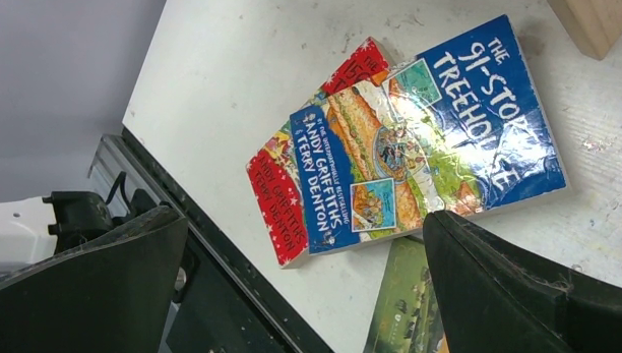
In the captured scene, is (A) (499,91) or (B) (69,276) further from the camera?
(A) (499,91)

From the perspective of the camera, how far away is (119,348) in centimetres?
10.1

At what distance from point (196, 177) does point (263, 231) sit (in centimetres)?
15.7

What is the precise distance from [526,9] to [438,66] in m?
0.081

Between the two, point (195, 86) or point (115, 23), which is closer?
point (195, 86)

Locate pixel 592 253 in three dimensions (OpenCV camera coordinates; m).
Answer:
(0.179, 0.049, 0.281)

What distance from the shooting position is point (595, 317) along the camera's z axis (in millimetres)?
63

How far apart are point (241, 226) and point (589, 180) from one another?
0.356 metres

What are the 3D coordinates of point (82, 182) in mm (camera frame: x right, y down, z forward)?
(-427, 11, 822)

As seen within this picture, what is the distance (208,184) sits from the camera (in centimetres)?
57.3

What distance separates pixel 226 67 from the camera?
58.3 centimetres

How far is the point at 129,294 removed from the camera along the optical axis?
0.106m

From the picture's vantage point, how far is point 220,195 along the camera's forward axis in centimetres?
55.3

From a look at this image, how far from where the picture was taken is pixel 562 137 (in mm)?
300

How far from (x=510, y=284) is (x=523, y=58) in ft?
0.822

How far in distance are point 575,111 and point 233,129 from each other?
1.242 ft

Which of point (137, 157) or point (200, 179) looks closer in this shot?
point (200, 179)

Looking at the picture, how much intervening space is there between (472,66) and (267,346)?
0.335 metres

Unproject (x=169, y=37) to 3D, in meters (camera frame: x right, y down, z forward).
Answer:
(-0.228, -0.224, 0.700)

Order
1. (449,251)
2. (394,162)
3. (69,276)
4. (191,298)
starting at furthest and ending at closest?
(191,298) > (394,162) > (449,251) > (69,276)

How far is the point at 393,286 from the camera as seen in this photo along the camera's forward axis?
0.364 metres

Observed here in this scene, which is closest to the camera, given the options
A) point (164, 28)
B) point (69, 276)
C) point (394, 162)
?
point (69, 276)

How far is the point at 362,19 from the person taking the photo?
43.5 centimetres
